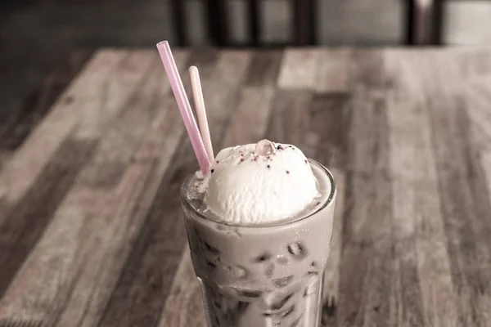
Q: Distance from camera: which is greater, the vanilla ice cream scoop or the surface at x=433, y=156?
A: The surface at x=433, y=156.
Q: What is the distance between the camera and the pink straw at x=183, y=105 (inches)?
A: 23.4 inches.
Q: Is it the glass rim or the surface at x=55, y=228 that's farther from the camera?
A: The surface at x=55, y=228.
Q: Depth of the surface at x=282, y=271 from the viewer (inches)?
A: 22.8 inches.
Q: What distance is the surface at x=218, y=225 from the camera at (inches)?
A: 22.1 inches.
